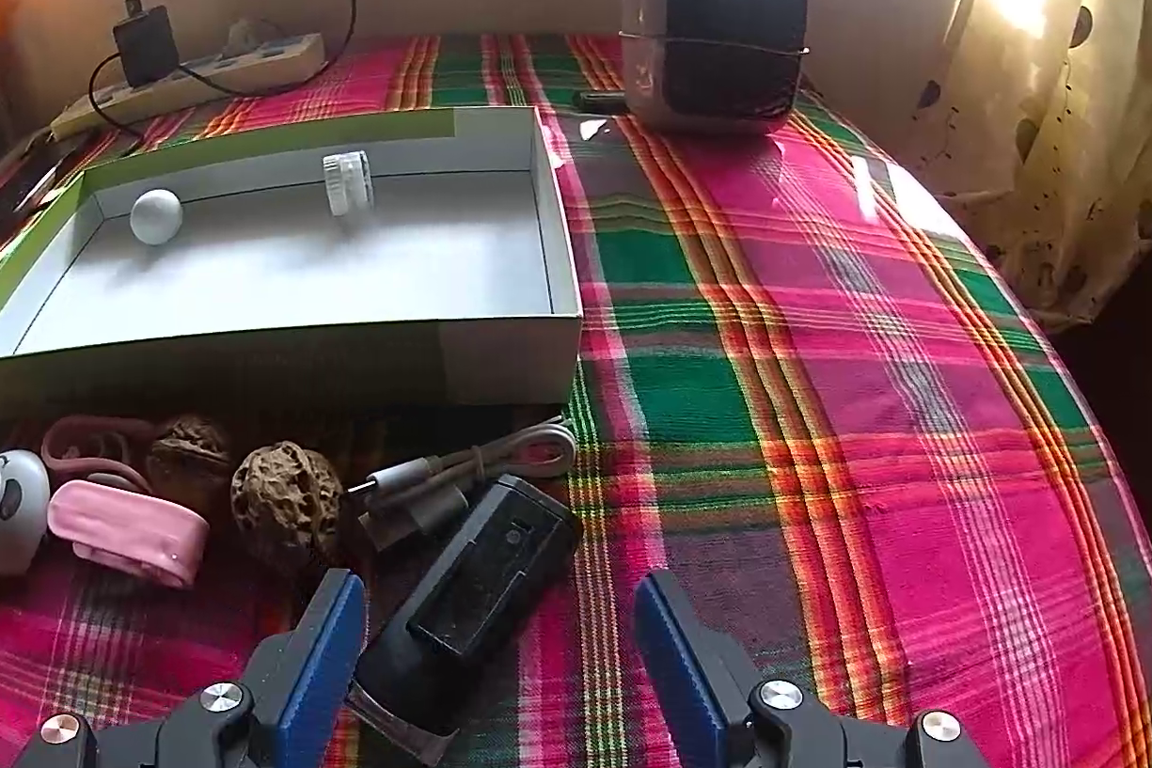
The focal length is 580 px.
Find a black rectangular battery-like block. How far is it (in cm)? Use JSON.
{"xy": [417, 678], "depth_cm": 11.0}
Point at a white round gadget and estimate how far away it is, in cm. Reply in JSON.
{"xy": [9, 491], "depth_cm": 13.0}
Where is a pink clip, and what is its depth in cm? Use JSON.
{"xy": [134, 534], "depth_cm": 12.4}
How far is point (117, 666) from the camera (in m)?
0.123
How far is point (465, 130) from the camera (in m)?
0.237
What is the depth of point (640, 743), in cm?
11.6
